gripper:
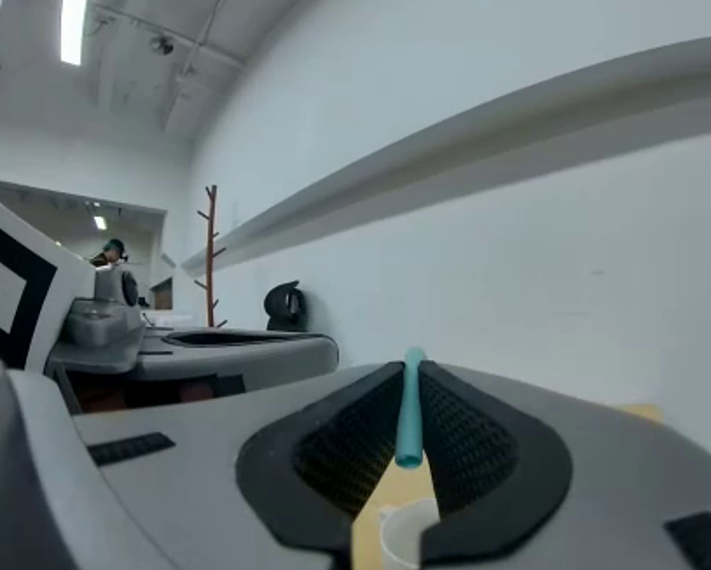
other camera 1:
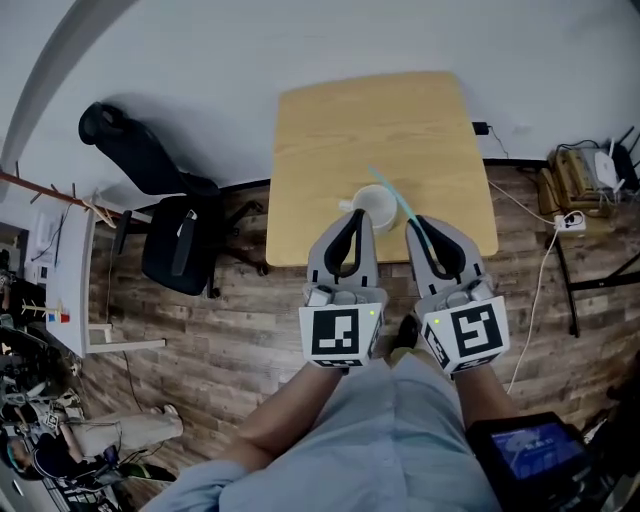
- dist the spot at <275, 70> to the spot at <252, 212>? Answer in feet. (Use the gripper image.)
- about 3.0 ft
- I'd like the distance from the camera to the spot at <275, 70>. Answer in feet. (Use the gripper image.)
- about 4.2 ft
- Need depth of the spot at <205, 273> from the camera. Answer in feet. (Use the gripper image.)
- about 7.9 ft
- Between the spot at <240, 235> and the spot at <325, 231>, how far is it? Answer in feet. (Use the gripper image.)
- about 2.6 ft
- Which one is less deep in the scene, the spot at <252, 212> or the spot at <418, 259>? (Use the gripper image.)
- the spot at <418, 259>
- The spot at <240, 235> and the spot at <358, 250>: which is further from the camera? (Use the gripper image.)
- the spot at <240, 235>
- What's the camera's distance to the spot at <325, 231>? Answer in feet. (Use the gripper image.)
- about 3.7 ft
